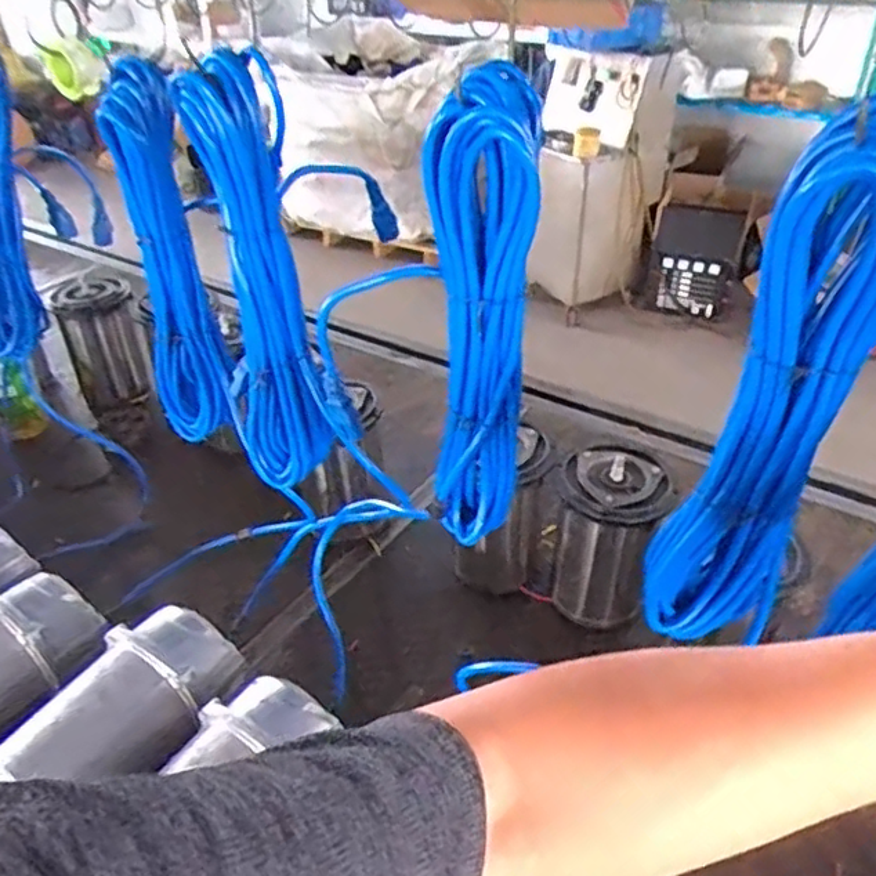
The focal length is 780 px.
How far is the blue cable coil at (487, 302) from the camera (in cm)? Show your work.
Endpoints: (480, 64), (480, 540)
Physical span ~ 34.5 cm
Span in the image = 540 - 64 = 476 px
Distance = focal length * physical span / span in the image = 780 * 34.5 / 476 = 56.5 cm
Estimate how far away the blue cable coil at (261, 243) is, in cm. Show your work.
Endpoints: (214, 49), (305, 477)
Physical span ~ 37.8 cm
Span in the image = sqrt((305 - 214)**2 + (477 - 49)**2) = 438 px
Distance = focal length * physical span / span in the image = 780 * 37.8 / 438 = 67.3 cm
